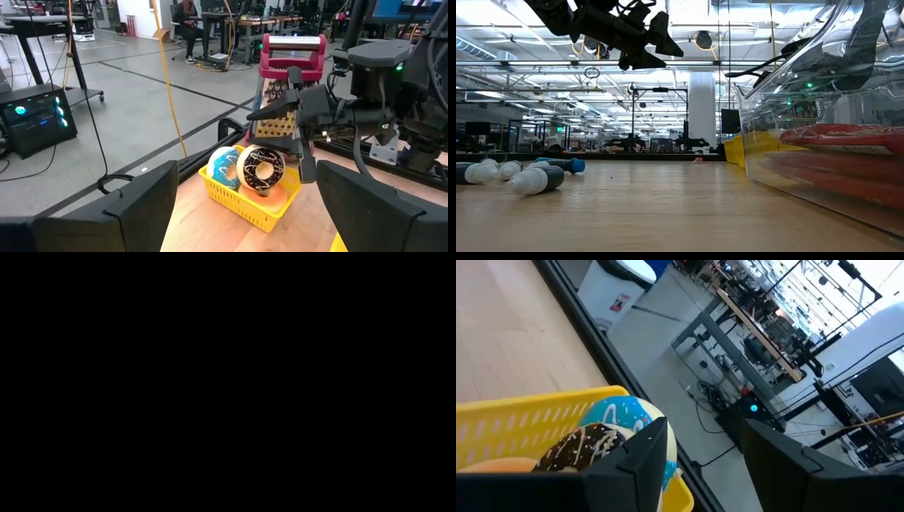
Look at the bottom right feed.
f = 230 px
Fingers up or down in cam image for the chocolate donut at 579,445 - Down.
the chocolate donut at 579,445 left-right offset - 6.3 centimetres left.
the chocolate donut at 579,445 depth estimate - 11.7 centimetres.
